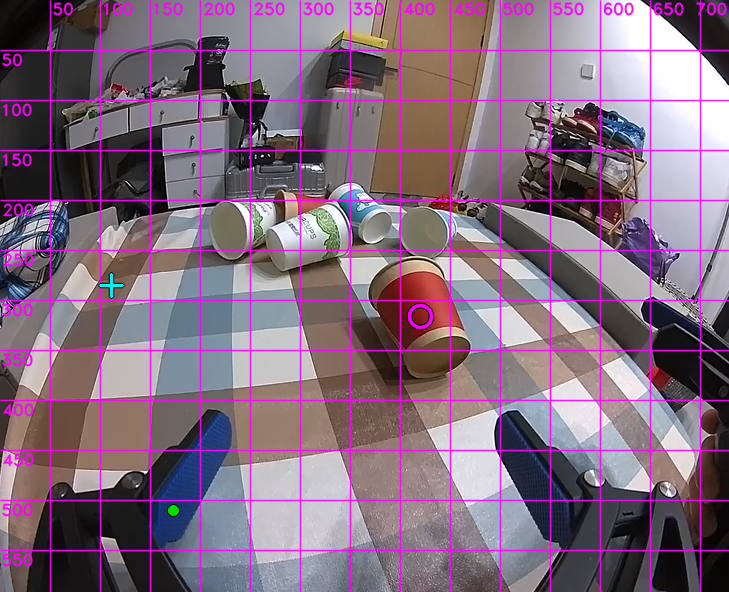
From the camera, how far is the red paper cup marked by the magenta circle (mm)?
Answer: 224 millimeters
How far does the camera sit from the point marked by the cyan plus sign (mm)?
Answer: 278 millimeters
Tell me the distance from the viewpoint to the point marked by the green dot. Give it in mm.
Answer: 56 millimeters
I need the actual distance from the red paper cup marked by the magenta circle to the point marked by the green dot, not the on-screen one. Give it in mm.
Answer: 195 millimeters
